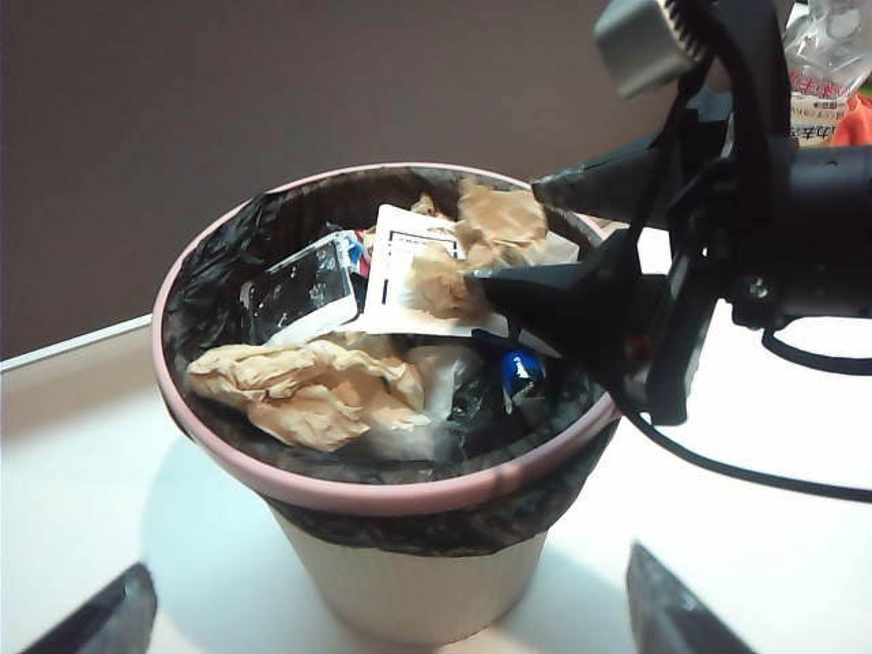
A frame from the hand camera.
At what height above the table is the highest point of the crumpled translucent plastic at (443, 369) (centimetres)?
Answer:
About 24.1 centimeters.
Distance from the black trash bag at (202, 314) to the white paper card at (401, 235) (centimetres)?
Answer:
About 12.3 centimeters.
